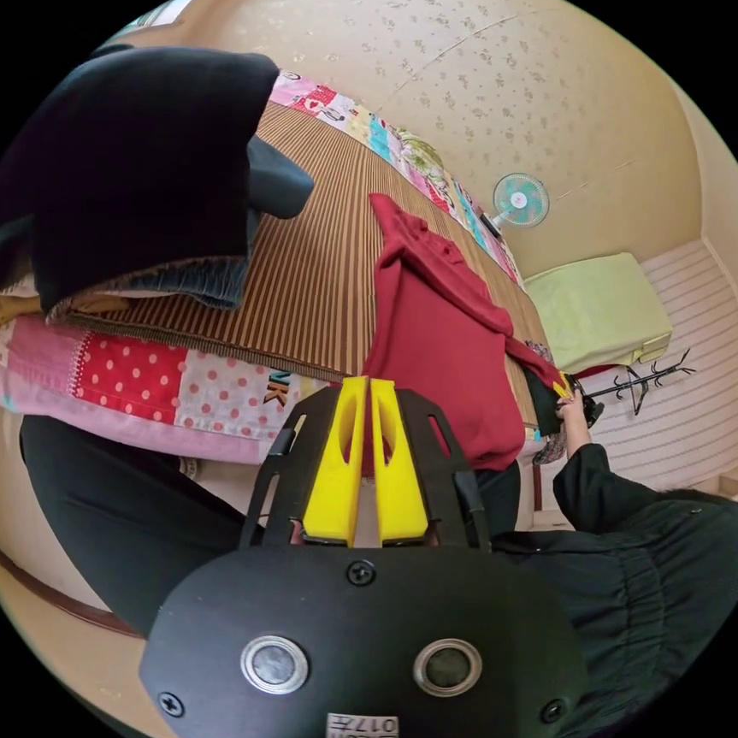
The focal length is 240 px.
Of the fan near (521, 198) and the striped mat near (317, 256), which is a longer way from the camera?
The fan is further away.

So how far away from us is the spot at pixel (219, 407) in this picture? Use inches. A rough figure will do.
10 in from the camera.

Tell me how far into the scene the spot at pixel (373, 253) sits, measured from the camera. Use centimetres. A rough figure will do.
The camera is 48 cm from the spot at pixel (373, 253).

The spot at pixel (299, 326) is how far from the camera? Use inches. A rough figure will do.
Approximately 12 in.

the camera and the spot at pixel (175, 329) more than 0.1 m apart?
Yes.

